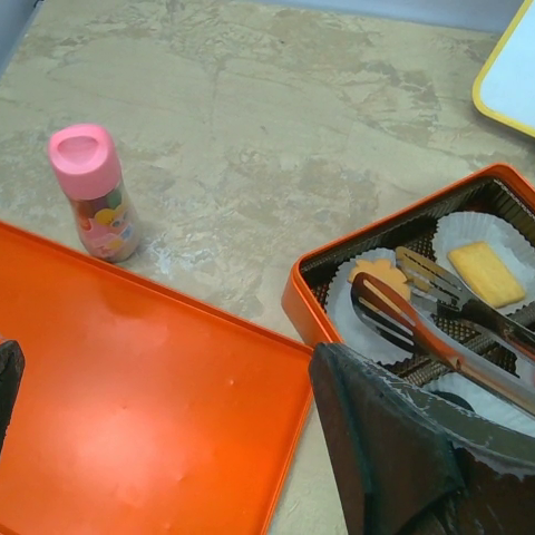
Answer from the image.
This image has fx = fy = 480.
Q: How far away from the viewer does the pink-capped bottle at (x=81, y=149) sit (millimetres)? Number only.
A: 296
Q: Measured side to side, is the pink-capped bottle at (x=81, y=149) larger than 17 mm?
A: Yes
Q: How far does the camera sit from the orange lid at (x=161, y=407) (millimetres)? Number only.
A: 346
